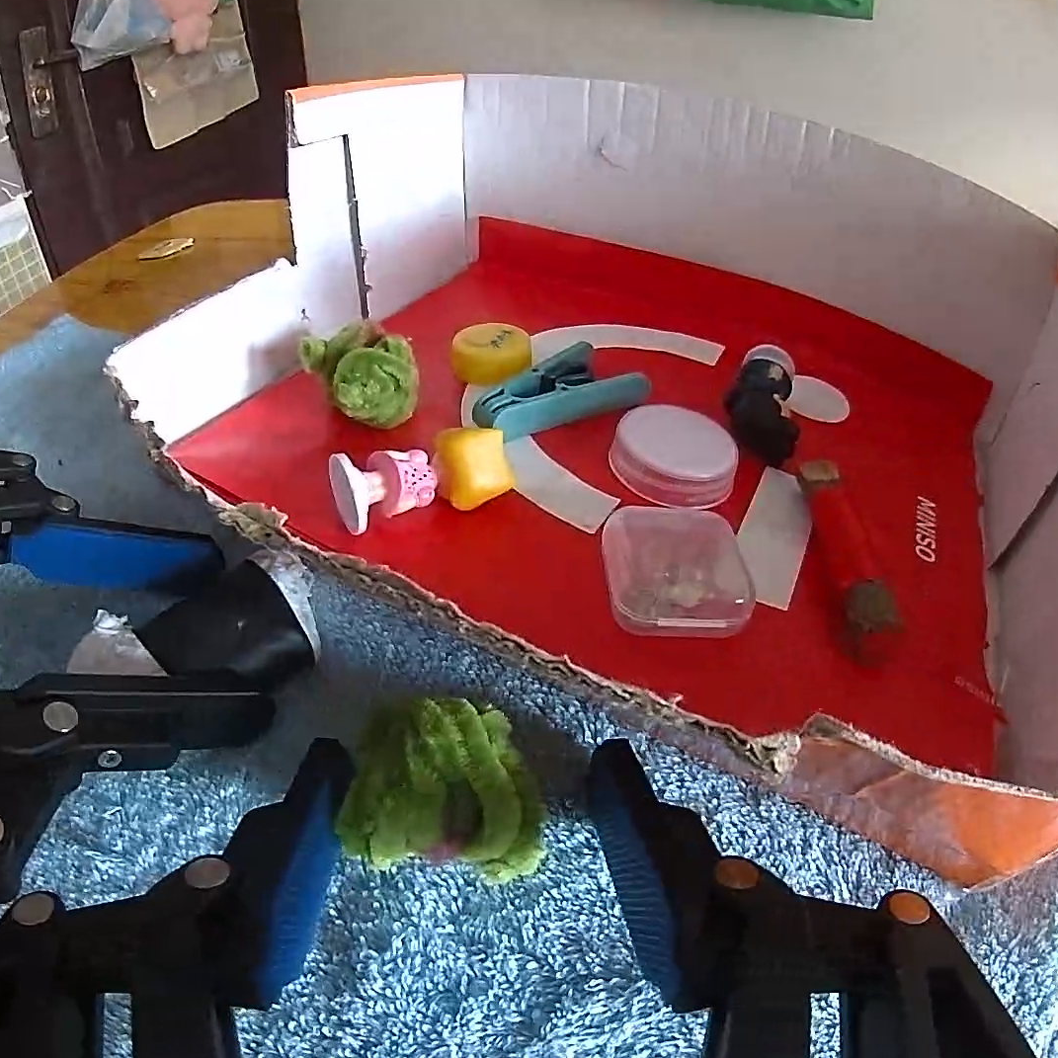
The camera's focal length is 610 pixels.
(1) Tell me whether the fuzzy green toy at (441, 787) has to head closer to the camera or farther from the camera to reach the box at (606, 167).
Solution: Farther.
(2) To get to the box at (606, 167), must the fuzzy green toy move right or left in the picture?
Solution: Right.
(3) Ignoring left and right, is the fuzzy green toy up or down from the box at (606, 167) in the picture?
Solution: Down.
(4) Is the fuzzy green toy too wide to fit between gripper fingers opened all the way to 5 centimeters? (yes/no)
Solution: No.
